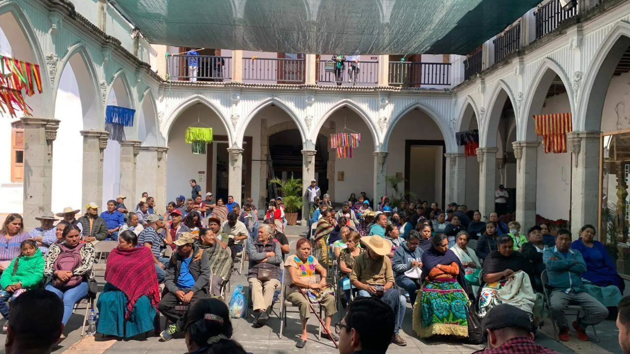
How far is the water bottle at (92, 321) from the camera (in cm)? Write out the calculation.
Endpoints: (93, 309), (90, 335)
Physical size ≈ 30.3 cm
Size in pixels = sqrt((93 - 90)^2 + (335 - 309)^2) = 26 px
Focal length ≈ 500 px
Distance = focal length * physical size / size in pixels = 500 * 30.3 / 26 = 582.7 cm
